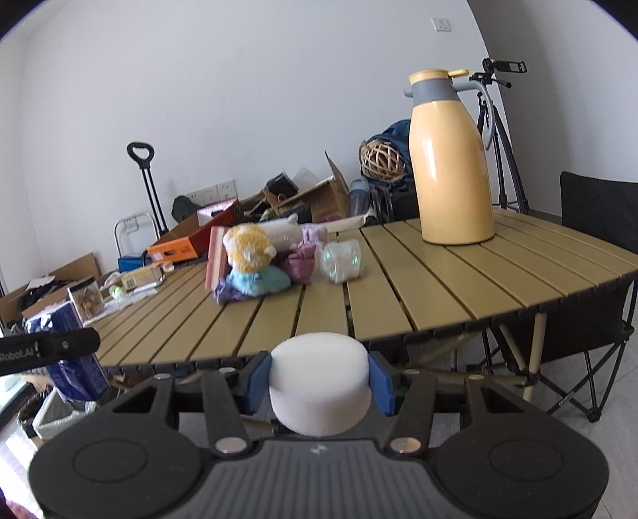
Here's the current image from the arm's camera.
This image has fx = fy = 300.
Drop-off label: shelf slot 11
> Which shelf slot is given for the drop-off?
The drop-off is shelf slot 11.
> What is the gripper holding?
The gripper is holding a round white object between its jaws.
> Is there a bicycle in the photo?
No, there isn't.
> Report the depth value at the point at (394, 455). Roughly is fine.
approx. 55 millimetres
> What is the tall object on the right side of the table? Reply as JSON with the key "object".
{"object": "yellow thermal jug"}
